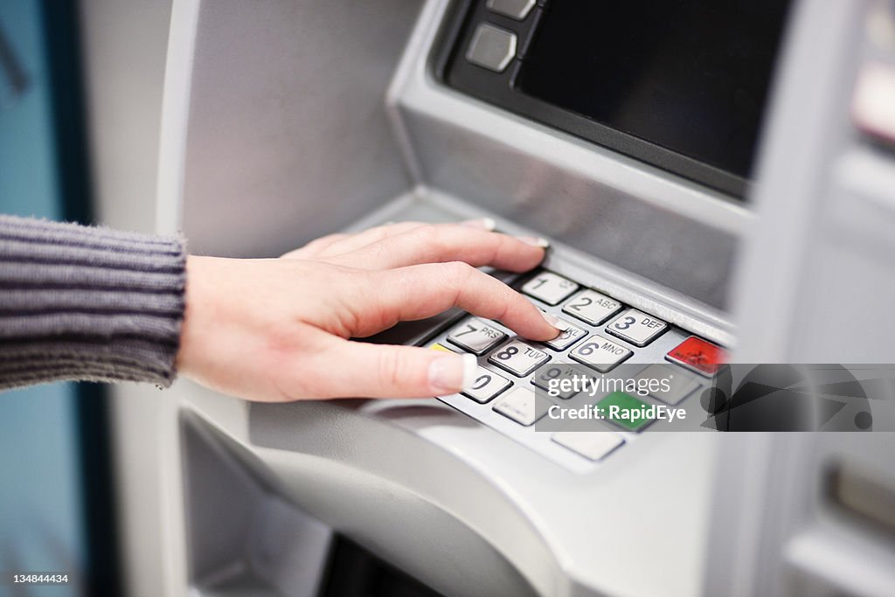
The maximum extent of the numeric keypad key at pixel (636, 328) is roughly 2.2cm.
